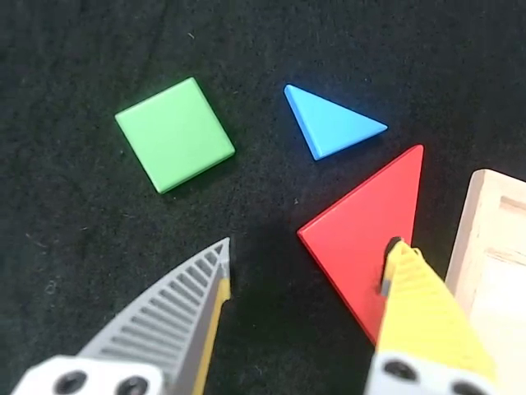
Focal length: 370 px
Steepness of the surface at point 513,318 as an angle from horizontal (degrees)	1°
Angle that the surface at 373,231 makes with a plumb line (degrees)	89°
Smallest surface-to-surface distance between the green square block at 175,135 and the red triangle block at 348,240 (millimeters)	41 mm
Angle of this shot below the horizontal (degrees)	80°
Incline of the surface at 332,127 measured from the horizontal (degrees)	1°
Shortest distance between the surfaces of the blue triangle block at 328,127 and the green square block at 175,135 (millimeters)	30 mm
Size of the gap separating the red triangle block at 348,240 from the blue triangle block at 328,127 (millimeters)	13 mm
